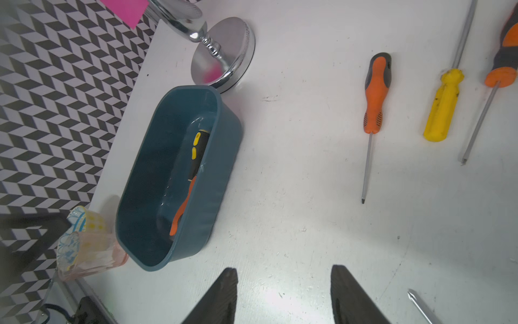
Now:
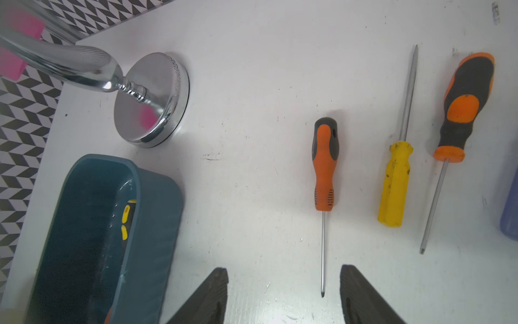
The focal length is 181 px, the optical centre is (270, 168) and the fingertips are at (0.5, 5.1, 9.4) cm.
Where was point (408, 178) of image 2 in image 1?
[456, 100]
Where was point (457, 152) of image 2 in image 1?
[509, 71]
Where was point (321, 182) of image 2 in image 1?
[372, 106]
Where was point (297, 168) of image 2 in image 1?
[349, 102]
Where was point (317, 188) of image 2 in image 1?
[368, 112]
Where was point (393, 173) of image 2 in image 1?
[442, 94]
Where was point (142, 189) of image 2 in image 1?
[220, 111]
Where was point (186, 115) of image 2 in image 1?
[250, 67]
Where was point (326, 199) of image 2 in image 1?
[375, 120]
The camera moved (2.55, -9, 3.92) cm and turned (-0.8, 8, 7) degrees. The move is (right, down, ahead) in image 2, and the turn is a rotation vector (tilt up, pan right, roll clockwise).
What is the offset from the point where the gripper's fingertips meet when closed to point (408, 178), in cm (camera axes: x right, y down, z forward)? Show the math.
Match in image 1: (456, 100)
Lens distortion: small
Corrected for the turn = (456, 100) rotated by (0.8, -8, -7) degrees = (403, 87)
Shift in y = 87 − 178 = -91 px
Pixels from centre = 87 − 168 = -81 px
Depth = (focal length × move down − pixels from centre × move ahead) ÷ shift = (181 × (-9) − (-81) × 3.92) ÷ (-91) = (-1629 − (-317.52)) ÷ (-91) = -1311.48 ÷ (-91) = 14.4 cm
Right of the camera ≈ 10.9 cm
Down from the camera ≈ 0.6 cm
From the fingertips = (right, down, depth) − fingertips = (10.9, 0.6, 14.4) − (0.5, 5.1, 9.4) = (10.4, -4.5, 5.0) cm
Is that point where the fingertips would close? no
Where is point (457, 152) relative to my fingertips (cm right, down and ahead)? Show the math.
Match in image 1: (509, 71)
Lens distortion: small
Corrected for the turn = (509, 71) rotated by (0.8, -8, -7) degrees = (441, 59)
Shift in y = 59 − 152 = -93 px
Pixels from centre = 59 − 168 = -109 px
Depth = (focal length × move down − pixels from centre × move ahead) ÷ shift = (181 × (-9) − (-109) × 3.92) ÷ (-93) = (-1629 − (-427.28)) ÷ (-93) = -1201.72 ÷ (-93) = 12.9 cm
Right of the camera = (x − centre x) × depth ÷ focal length = (457 − 270) × 12.9 ÷ 181 = 13.3 cm
Down from the camera = (y − centre y) × depth ÷ focal length = (152 − 168) × 12.9 ÷ 181 = -1.1 cm
From the fingertips = (right, down, depth) − fingertips = (13.3, -1.1, 12.9) − (0.5, 5.1, 9.4) = (12.8, -6.2, 3.5) cm
Is that point where the fingertips would close? no
